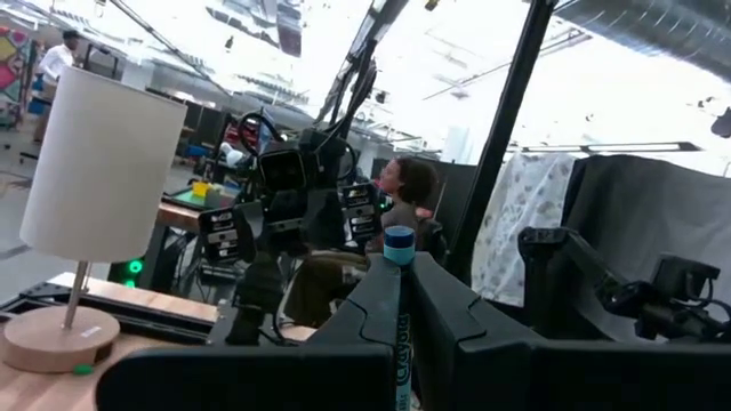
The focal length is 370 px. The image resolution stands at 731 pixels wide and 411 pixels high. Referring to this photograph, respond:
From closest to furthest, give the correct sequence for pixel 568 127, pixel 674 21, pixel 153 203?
pixel 153 203
pixel 674 21
pixel 568 127

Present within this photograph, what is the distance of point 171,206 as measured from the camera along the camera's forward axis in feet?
5.530

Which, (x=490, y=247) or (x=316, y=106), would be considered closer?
(x=490, y=247)

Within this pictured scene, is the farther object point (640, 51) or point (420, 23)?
point (420, 23)

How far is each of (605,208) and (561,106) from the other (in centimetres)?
196.7

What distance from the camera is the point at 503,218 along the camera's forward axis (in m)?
2.804

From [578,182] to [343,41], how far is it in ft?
11.175

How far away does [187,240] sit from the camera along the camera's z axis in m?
2.442

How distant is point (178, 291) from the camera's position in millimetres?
2412

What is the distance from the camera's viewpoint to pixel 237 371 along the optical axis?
0.035m

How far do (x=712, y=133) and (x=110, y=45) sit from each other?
6.574 metres

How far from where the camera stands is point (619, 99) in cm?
342.5

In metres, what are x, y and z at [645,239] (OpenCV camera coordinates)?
(1.453, 0.161, 1.911)

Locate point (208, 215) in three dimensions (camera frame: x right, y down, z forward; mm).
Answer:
(-165, 7, 381)

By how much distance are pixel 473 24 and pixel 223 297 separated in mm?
3455

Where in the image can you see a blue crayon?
(403, 363)

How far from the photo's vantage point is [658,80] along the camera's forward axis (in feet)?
10.348

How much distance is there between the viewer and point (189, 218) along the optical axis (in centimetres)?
161.8
